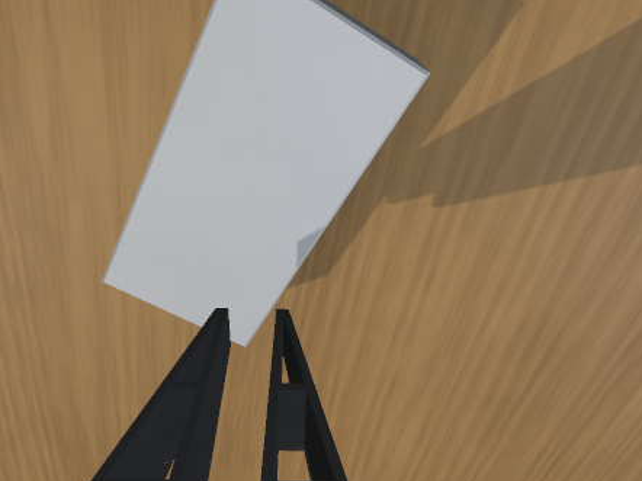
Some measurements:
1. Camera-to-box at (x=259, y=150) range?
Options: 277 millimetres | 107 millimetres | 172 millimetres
107 millimetres
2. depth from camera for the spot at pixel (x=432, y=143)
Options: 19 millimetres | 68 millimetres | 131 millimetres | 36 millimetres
131 millimetres
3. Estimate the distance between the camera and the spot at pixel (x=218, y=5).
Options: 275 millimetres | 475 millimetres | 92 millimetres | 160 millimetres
92 millimetres
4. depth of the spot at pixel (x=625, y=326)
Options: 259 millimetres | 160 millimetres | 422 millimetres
160 millimetres
